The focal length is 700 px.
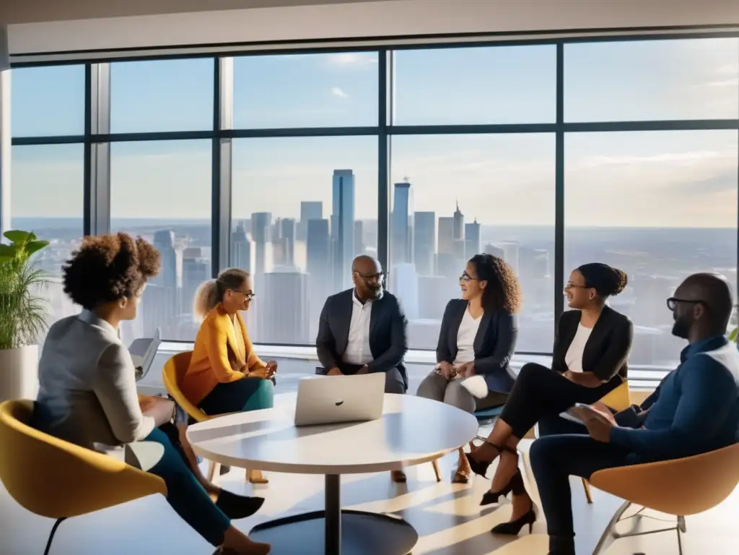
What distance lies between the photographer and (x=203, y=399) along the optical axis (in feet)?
12.8

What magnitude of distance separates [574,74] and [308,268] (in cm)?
261

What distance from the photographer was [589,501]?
12.7 ft

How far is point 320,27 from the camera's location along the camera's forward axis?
505 cm

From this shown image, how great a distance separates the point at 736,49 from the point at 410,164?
101 inches

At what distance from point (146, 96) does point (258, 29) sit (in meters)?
1.51

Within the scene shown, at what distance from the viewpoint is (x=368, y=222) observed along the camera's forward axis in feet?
18.9

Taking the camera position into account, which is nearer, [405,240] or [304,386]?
[304,386]

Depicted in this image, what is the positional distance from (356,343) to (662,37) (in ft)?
10.4

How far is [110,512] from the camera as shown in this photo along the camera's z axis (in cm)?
368

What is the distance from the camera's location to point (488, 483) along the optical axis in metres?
4.15

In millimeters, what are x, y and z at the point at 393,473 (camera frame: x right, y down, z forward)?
(145, 1172, 4199)

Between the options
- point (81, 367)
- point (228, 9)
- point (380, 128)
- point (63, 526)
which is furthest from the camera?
point (380, 128)

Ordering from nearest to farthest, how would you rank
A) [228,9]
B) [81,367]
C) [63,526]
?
[81,367] < [63,526] < [228,9]

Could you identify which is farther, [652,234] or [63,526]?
[652,234]

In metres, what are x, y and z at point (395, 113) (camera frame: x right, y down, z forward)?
(0.21, -1.32, 5.65)

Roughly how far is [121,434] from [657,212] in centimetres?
432

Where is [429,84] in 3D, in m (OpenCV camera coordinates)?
(0.47, -1.53, 5.59)

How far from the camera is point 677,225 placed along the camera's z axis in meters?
5.38

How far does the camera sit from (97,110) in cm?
614

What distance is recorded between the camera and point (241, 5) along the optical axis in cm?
468

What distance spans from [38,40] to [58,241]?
1766 millimetres

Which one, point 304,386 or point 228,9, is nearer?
point 304,386
